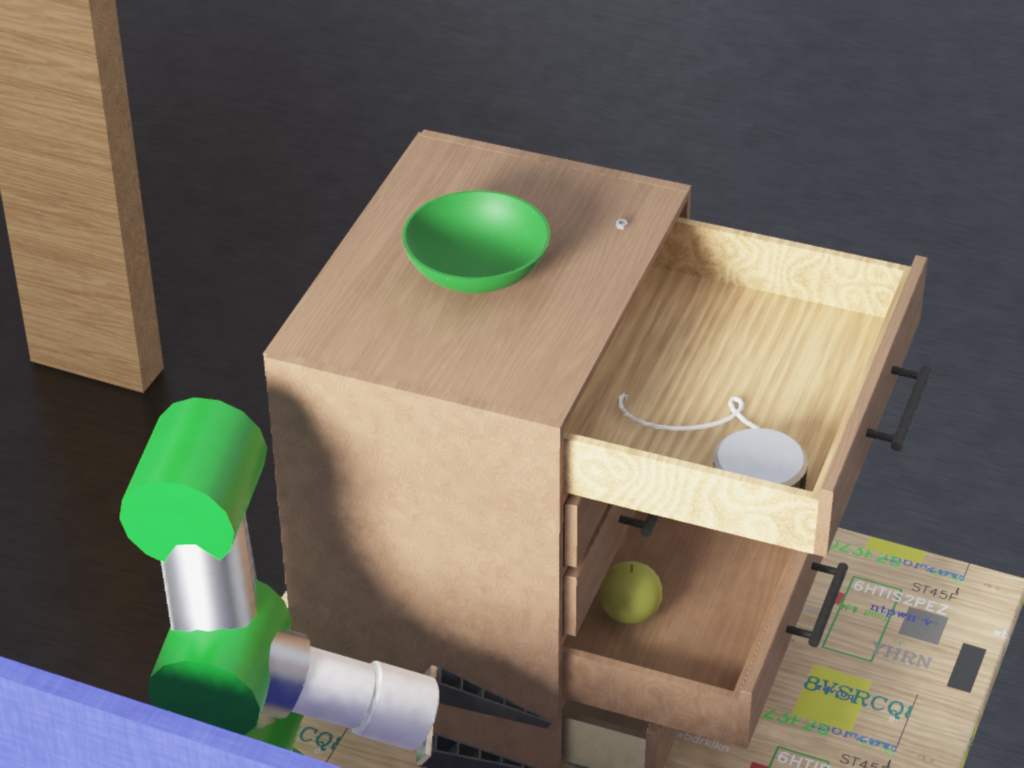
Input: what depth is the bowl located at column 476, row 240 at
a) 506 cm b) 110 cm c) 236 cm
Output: c)
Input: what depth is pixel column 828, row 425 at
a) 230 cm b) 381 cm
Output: a)
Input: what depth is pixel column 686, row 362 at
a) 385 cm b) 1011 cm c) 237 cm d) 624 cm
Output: c)
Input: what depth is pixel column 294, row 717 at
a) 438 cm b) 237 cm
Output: b)
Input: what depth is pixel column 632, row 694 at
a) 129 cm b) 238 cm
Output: b)
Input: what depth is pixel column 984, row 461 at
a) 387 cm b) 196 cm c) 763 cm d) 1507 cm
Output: a)
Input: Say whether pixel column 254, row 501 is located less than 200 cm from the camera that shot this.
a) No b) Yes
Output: a)
